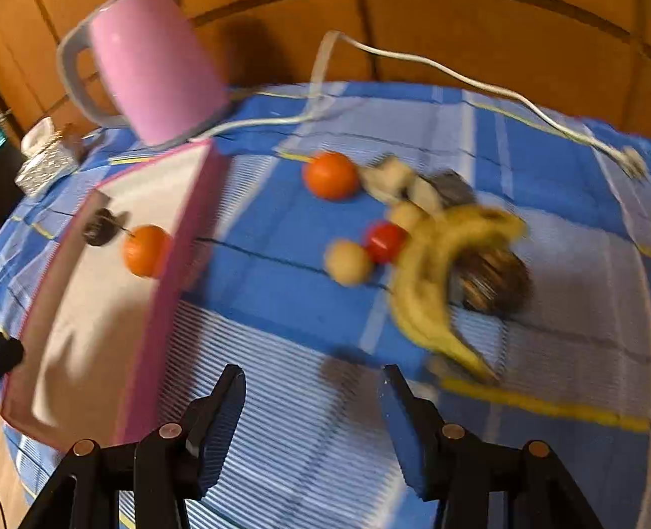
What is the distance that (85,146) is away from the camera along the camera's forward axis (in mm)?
549

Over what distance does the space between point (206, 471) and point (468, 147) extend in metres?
0.30

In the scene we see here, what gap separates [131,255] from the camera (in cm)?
19.6

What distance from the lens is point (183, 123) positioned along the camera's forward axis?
336mm

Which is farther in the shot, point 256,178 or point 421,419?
point 256,178

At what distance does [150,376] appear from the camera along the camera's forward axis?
145mm

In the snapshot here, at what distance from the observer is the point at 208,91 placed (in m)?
0.34

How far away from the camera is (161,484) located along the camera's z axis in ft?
0.16

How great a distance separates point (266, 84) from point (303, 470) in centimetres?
51.0

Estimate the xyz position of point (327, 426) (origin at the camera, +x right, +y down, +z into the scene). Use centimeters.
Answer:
(0.2, 8.1, 14.0)

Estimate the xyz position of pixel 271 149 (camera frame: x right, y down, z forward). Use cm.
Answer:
(-5.3, -11.6, 28.9)

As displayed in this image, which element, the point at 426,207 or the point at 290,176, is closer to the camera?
the point at 426,207

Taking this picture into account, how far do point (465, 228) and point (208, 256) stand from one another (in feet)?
0.59

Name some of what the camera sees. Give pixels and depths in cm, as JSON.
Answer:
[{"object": "banana", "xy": [437, 280], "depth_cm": 15.7}]

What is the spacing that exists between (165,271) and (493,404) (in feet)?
0.68

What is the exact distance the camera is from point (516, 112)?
281 mm

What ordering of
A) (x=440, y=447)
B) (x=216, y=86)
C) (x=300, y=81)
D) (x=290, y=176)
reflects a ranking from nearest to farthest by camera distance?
1. (x=440, y=447)
2. (x=290, y=176)
3. (x=216, y=86)
4. (x=300, y=81)

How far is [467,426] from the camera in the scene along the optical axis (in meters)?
0.13
